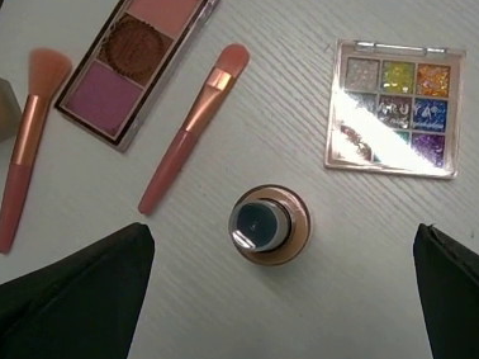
<question>Stitching this image onto the left end of a panorama, would the palette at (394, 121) sit nearer the stitch line than the far edge? Format: JSON</question>
<answer>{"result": "yes"}</answer>
<question>If the camera rolled a half turn around its lens axis, which side of the image would the palette be on, left or right? Format: JSON</question>
<answer>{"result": "left"}</answer>
